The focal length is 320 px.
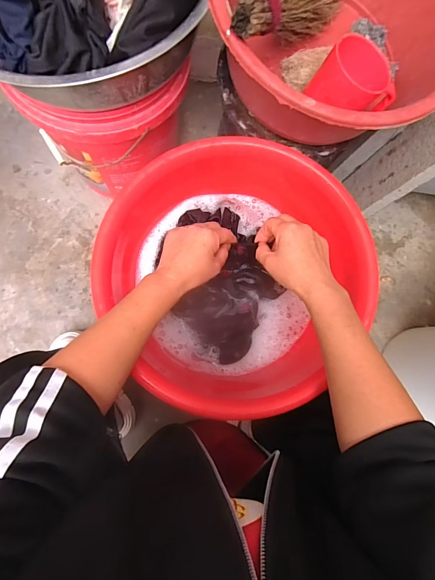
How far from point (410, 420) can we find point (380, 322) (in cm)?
63.9

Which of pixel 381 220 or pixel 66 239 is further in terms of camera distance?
pixel 381 220

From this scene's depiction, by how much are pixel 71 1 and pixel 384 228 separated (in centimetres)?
84.0

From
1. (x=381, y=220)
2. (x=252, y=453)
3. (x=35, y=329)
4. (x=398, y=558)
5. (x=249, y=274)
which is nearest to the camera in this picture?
(x=398, y=558)

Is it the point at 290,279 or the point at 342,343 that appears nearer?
the point at 342,343

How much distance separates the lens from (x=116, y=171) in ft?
2.093

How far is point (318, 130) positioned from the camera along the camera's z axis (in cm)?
47.5

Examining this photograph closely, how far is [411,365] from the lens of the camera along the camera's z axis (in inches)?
31.89

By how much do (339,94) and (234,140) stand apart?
14.4 centimetres

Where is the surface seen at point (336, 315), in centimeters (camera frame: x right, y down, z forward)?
(12.7, 2.7, 34.2)

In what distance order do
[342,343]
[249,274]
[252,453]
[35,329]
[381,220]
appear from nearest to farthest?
[342,343] → [252,453] → [249,274] → [35,329] → [381,220]

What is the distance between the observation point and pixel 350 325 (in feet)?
1.111

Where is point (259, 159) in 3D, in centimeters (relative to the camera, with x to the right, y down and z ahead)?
(6.0, -18.6, 46.1)

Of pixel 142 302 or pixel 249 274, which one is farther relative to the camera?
pixel 249 274

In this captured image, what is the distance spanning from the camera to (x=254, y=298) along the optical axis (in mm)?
511

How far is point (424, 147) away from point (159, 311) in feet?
1.579

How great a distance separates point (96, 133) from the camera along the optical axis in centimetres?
47.8

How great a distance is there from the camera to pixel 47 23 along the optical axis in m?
0.358

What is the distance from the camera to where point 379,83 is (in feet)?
1.381

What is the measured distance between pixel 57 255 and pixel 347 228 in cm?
65.7

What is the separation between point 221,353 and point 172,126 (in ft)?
1.565

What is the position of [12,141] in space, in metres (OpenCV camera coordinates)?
(-0.498, -0.360, 0.780)

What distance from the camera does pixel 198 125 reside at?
863 millimetres
